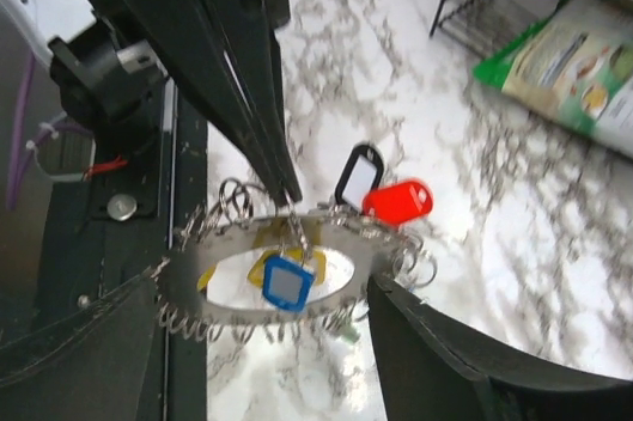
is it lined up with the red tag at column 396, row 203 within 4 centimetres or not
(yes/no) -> No.
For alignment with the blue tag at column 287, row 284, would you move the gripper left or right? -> Right.
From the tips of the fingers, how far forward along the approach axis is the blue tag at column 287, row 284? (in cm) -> About 3.7 centimetres.
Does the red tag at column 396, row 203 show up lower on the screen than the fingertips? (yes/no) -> No.
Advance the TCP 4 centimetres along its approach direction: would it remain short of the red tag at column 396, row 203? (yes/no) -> Yes.
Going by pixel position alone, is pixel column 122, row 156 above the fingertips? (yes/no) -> Yes.
